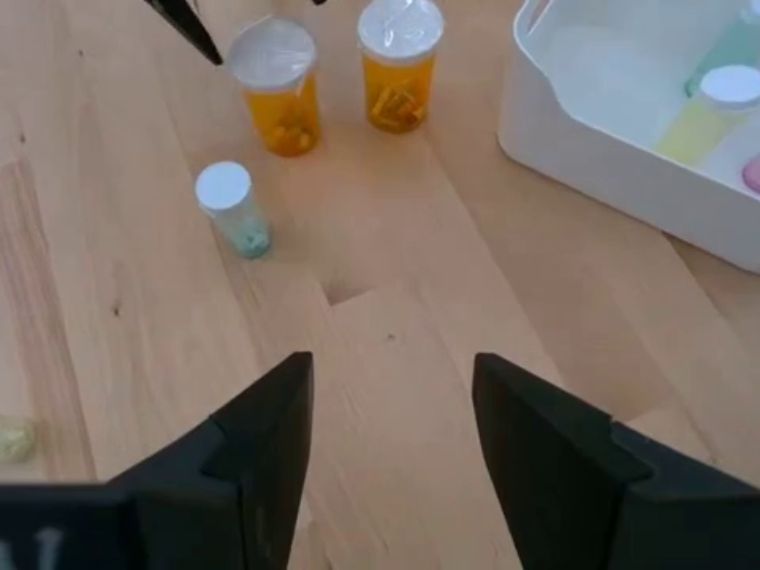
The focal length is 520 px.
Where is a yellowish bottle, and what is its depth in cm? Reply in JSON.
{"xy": [725, 102], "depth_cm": 23.7}
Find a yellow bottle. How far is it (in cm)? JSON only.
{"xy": [271, 53], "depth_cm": 26.3}
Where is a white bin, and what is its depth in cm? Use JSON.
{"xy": [605, 54], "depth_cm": 33.3}
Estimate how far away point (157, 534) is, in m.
0.04
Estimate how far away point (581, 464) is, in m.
0.07
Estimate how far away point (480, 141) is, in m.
0.32
